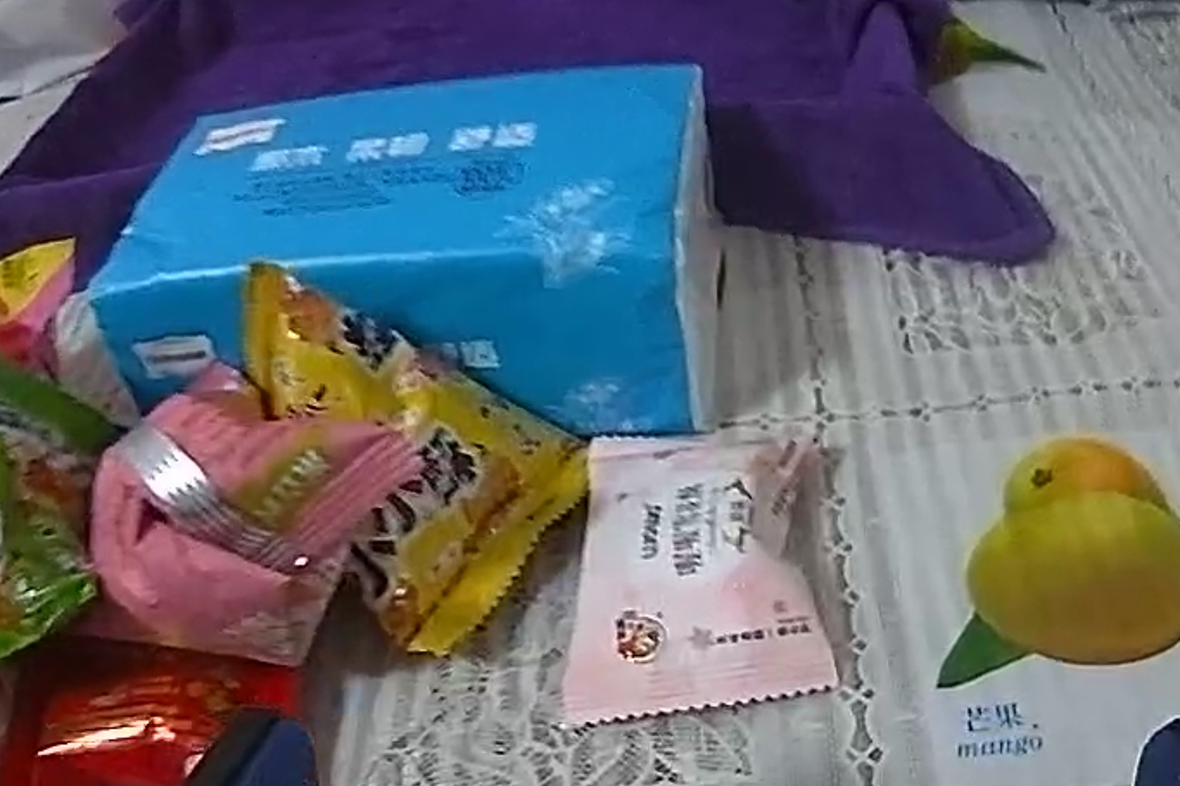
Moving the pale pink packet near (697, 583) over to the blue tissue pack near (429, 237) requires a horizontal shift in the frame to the left.
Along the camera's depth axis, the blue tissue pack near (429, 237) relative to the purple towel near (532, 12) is closer.
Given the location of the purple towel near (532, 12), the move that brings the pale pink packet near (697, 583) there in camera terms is 78 mm to the left, 212 mm up and 223 mm forward.
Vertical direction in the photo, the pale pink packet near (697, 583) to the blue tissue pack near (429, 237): up.
